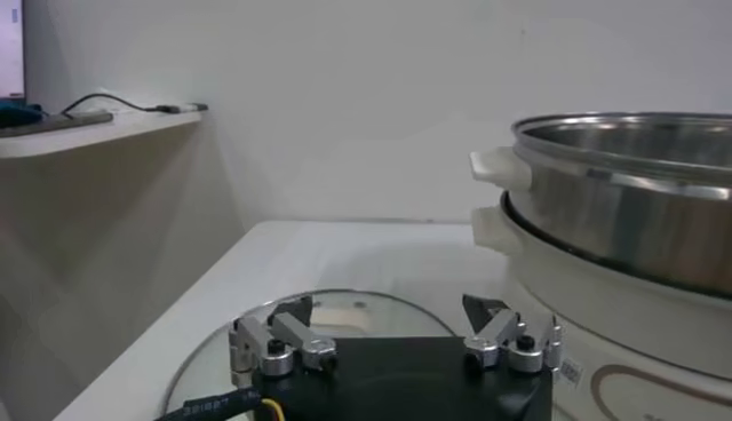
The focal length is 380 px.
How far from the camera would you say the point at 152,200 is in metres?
0.756

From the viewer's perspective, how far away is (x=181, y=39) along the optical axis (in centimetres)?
64.3

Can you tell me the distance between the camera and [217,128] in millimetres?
690

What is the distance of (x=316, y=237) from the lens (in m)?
0.656

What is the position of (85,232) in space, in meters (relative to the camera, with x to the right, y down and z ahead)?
(-0.613, 0.040, 0.802)

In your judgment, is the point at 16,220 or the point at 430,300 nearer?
the point at 430,300

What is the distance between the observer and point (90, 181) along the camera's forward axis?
2.483 ft

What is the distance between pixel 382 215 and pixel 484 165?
1.323ft

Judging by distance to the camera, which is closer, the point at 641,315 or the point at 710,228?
the point at 710,228

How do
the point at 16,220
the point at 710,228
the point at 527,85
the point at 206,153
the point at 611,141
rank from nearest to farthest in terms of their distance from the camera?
the point at 710,228
the point at 611,141
the point at 527,85
the point at 206,153
the point at 16,220

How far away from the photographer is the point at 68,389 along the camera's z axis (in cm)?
99.2

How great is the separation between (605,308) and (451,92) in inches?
17.78

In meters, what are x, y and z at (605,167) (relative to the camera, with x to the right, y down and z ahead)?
(0.147, -0.029, 0.232)

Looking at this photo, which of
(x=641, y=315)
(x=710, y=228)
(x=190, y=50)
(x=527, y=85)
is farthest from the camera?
(x=190, y=50)

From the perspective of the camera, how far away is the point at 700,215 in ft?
0.665

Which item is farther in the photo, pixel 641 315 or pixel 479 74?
pixel 479 74

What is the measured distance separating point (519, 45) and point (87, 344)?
1.156m

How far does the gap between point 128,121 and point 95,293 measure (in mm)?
535

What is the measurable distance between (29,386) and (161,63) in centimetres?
97.3

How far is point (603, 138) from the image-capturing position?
0.411m

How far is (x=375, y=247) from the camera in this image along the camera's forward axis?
0.613 m

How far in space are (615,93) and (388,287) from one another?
47.1 cm

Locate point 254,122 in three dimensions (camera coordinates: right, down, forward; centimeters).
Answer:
(-20.8, -16.5, 67.9)
